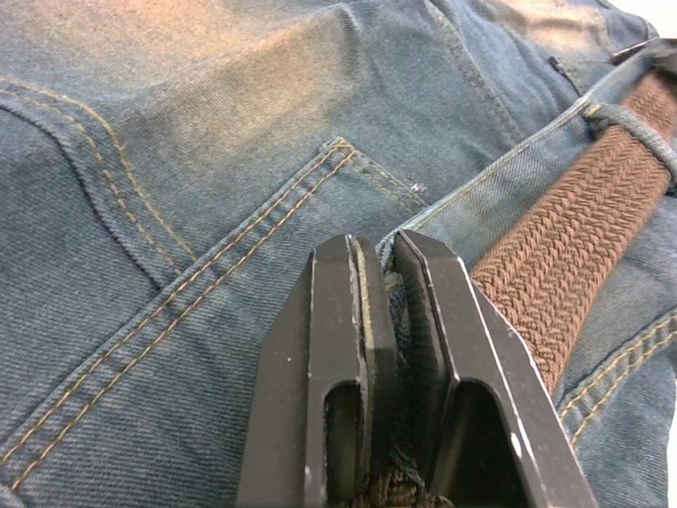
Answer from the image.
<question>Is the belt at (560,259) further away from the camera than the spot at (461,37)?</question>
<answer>no</answer>
